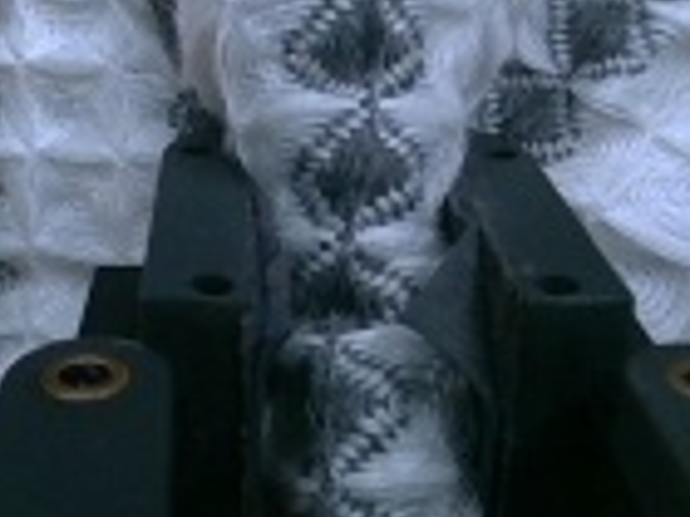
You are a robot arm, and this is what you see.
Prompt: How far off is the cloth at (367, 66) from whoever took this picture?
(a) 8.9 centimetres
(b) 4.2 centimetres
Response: a

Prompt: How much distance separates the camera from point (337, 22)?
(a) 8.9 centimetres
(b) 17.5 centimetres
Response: a

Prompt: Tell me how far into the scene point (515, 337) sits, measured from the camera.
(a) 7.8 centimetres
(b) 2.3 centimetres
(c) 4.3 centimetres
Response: a

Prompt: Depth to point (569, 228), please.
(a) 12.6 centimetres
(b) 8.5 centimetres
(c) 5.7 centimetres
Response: b

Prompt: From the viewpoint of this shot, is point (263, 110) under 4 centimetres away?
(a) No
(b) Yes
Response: a

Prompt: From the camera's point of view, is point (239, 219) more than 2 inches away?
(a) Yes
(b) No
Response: a

